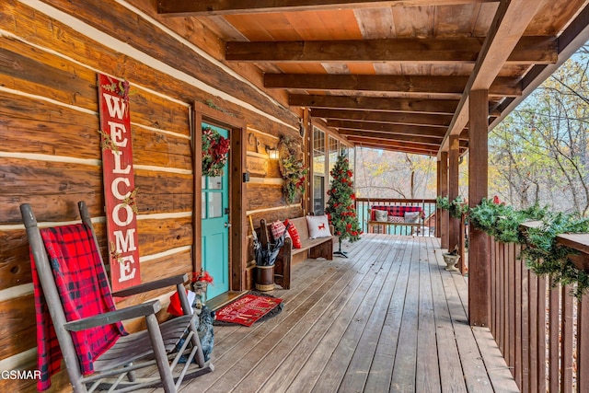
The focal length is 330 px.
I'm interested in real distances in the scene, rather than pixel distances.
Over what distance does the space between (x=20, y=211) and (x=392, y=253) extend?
6028mm

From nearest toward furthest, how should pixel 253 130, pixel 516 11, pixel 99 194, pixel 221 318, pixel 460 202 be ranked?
pixel 516 11 < pixel 99 194 < pixel 221 318 < pixel 253 130 < pixel 460 202

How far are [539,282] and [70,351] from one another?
2386mm

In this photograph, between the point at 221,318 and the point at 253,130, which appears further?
the point at 253,130

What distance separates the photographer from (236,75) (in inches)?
151

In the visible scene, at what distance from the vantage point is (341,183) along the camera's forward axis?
21.7ft

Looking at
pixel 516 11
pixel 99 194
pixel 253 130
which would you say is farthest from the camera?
pixel 253 130

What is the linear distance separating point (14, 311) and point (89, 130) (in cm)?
107

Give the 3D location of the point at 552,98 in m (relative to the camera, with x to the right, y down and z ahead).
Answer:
(6.46, -2.44, 8.37)

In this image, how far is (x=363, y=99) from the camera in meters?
5.31

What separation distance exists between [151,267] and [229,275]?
1447mm

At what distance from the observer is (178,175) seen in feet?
9.41

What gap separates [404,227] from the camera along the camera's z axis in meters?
10.8

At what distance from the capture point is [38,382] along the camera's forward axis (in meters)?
1.65

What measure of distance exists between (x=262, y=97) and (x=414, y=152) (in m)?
6.88

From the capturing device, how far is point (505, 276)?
245cm

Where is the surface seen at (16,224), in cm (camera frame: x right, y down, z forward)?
(-142, 14, 171)

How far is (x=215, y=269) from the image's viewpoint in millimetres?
3705

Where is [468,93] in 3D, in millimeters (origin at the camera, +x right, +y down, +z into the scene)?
(1681, -993, 3225)

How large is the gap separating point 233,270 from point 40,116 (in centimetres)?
261

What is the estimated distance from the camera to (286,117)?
213 inches

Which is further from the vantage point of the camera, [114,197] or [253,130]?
[253,130]
